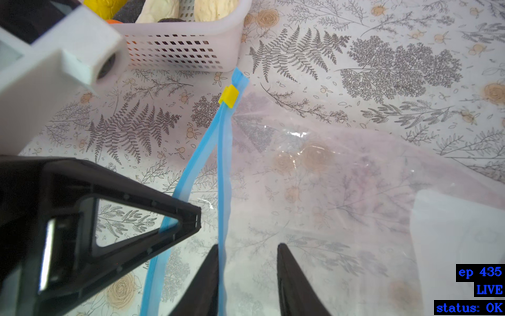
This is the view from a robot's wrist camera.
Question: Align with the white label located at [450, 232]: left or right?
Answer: right

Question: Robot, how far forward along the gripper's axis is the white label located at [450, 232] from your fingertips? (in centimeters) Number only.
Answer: 7.1

